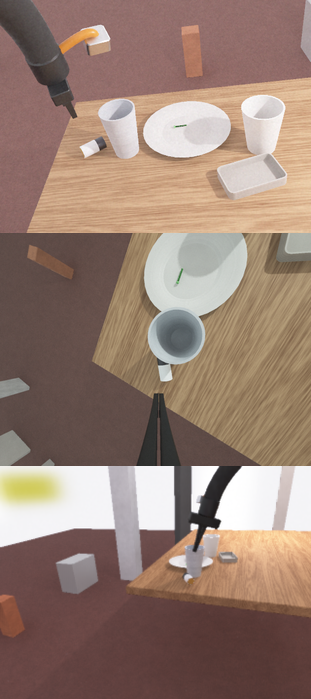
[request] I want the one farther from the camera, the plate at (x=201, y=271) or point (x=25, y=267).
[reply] point (x=25, y=267)
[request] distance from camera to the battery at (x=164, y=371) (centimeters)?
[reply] 22.7
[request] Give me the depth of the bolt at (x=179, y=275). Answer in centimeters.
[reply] 22.2
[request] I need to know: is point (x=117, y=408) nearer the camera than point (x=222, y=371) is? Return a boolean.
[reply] false
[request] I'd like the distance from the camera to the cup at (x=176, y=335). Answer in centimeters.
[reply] 23.6
